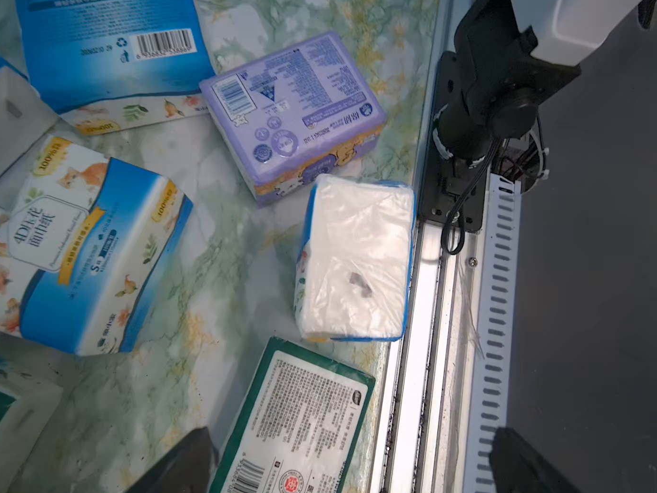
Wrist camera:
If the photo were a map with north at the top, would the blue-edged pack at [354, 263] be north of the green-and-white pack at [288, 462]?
Yes
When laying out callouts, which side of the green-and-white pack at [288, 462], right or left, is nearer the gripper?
Right
